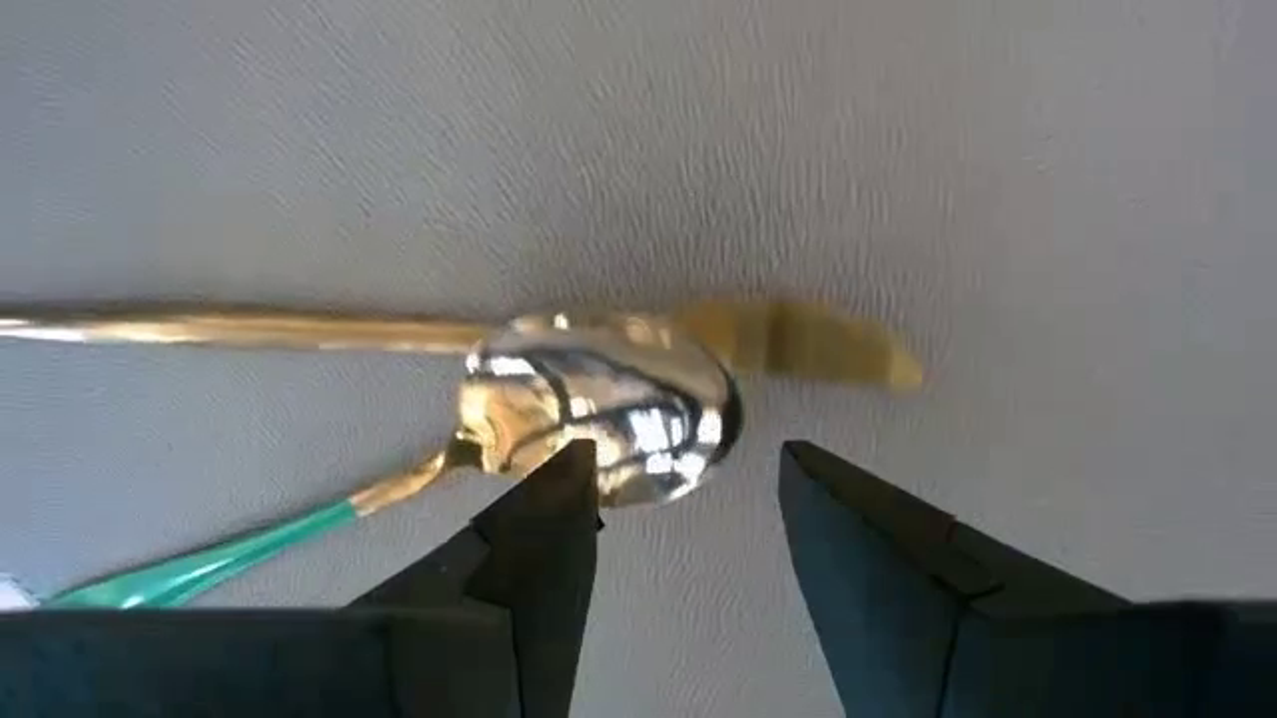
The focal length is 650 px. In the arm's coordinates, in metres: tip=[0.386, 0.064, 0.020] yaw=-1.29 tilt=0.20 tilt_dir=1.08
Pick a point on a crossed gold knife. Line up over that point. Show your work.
Crossed gold knife: at (240, 332)
Where the gripper would land: (705, 428)
Gap right in the image ≈ -0.108 m
Gap up in the image ≈ 0.016 m
Image right, in the arm's axes = (cos(yaw), sin(yaw)) = (cos(-1.29), sin(-1.29)) = (0.277, -0.961)
Image up, in the arm's axes = (-sin(yaw), cos(yaw)) = (0.961, 0.277)
Move = gap right · image right + gap up · image up = -0.108 · (0.277, -0.961) + 0.016 · (0.961, 0.277) = (-0.015, 0.108) m
Goal = tip + move = (0.386, 0.064) + (-0.015, 0.108) = (0.371, 0.172) m
Length of the move = √((-0.015)² + 0.108²) = 0.109 m
Lined up before moving (within 0.02 m)? 0.109 ≥ 0.02, so no
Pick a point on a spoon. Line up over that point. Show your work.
Spoon: at (599, 419)
Where the gripper would land: (705, 428)
Gap right in the image ≈ -0.022 m
Gap up in the image ≈ 0.001 m
Image right, in the arm's axes = (cos(yaw), sin(yaw)) = (cos(-1.29), sin(-1.29)) = (0.277, -0.961)
Image up, in the arm's axes = (-sin(yaw), cos(yaw)) = (0.961, 0.277)
Move = gap right · image right + gap up · image up = -0.022 · (0.277, -0.961) + 0.001 · (0.961, 0.277) = (-0.005, 0.021) m
Goal = tip + move = (0.386, 0.064) + (-0.005, 0.021) = (0.381, 0.085) m
Length of the move = √((-0.005)² + 0.021²) = 0.022 m
Lined up before moving (within 0.02 m)? 0.022 ≥ 0.02, so no
